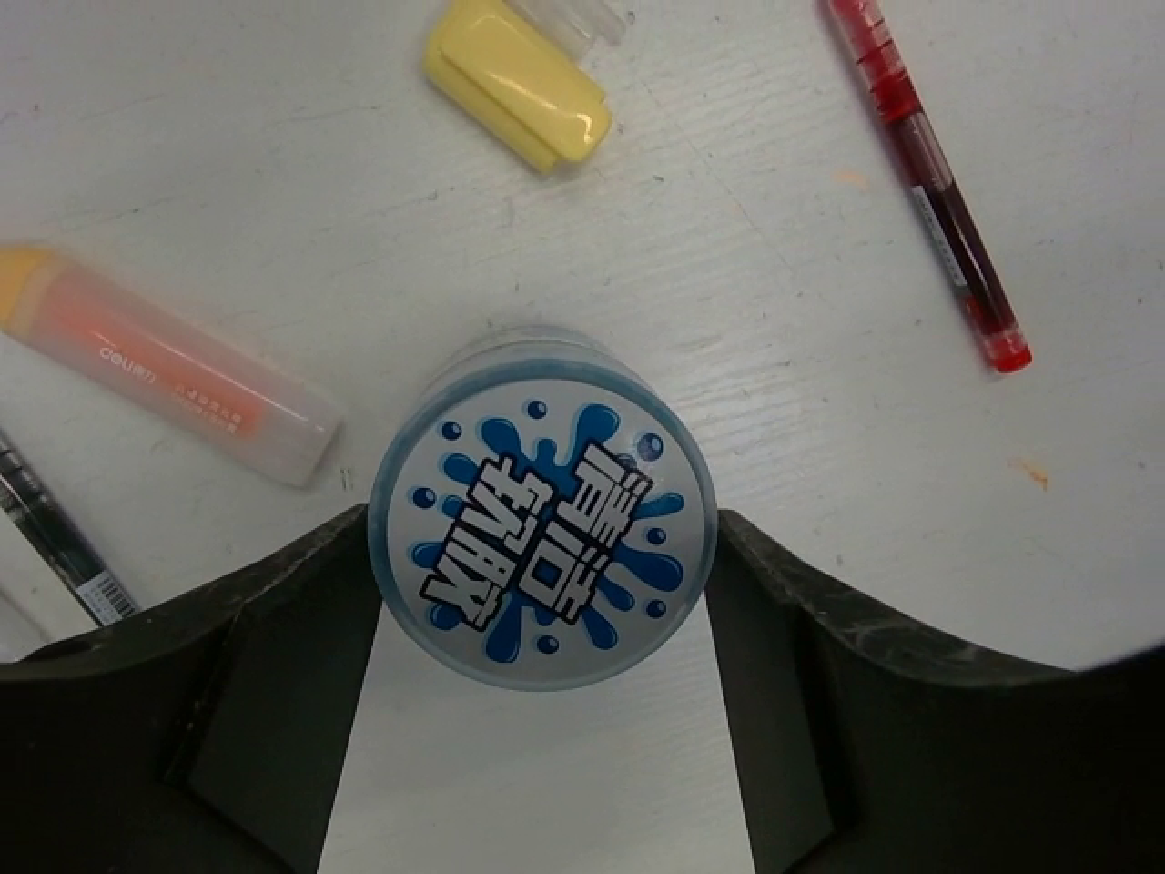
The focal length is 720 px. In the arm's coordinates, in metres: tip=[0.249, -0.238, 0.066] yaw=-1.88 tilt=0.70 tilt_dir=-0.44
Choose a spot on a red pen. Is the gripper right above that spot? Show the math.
Red pen: pixel (943, 210)
Going straight down, the gripper lands at: (543, 524)
Error right in the image ≈ 0.107 m
Error up in the image ≈ 0.070 m
Image right, in the arm's axes = (cos(yaw), sin(yaw)) = (cos(-1.88), sin(-1.88)) = (-0.304, -0.953)
Image up, in the arm's axes = (-sin(yaw), cos(yaw)) = (0.953, -0.304)
Move = error right × image right + error up × image up = 0.107 × (-0.304, -0.953) + 0.070 × (0.953, -0.304) = (0.034, -0.123) m
New position = tip + move = (0.249, -0.238) + (0.034, -0.123) = (0.283, -0.361) m
Distance to move = √(0.034² + (-0.123)²) = 0.128 m
Lined up (within 0.02 m)? 0.128 ≥ 0.02, so no
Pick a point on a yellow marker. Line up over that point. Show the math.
Yellow marker: pixel (486, 55)
Going straight down, the gripper lands at: (543, 524)
Error right in the image ≈ -0.010 m
Error up in the image ≈ 0.100 m
Image right, in the arm's axes = (cos(yaw), sin(yaw)) = (cos(-1.88), sin(-1.88)) = (-0.304, -0.953)
Image up, in the arm's axes = (-sin(yaw), cos(yaw)) = (0.953, -0.304)
Move = error right × image right + error up × image up = -0.010 × (-0.304, -0.953) + 0.100 × (0.953, -0.304) = (0.098, -0.021) m
New position = tip + move = (0.249, -0.238) + (0.098, -0.021) = (0.347, -0.259) m
Distance to move = √(0.098² + (-0.021)²) = 0.100 m
Lined up to begin with (within 0.02 m)? 0.100 ≥ 0.02, so no
